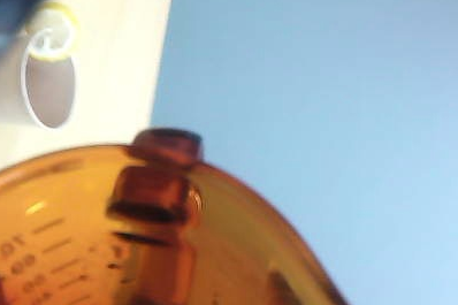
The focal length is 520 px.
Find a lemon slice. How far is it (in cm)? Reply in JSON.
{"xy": [51, 45], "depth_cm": 38.2}
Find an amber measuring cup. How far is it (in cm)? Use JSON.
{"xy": [92, 252], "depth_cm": 8.4}
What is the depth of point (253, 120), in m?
2.02
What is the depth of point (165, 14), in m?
0.97
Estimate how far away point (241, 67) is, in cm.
219.9
